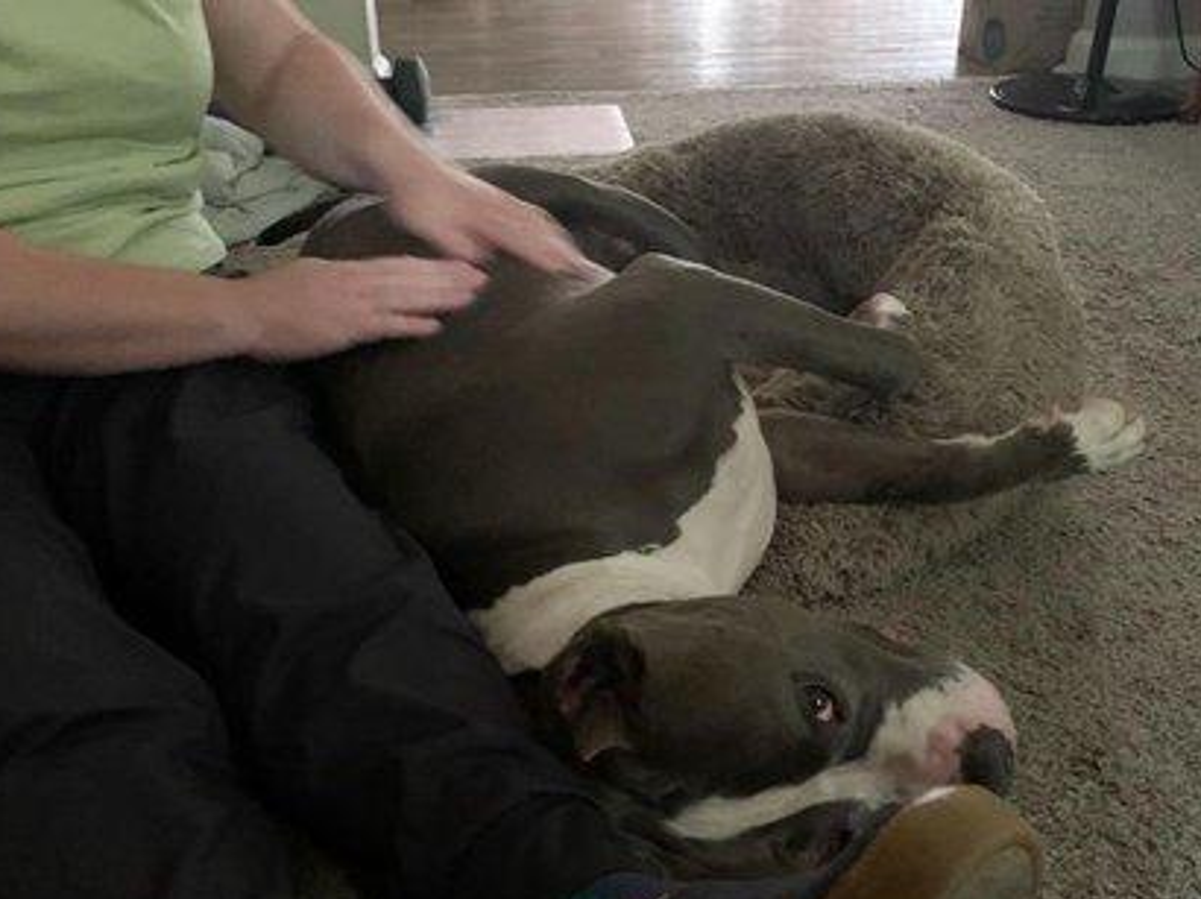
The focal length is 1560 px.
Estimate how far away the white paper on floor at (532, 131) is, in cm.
280.3
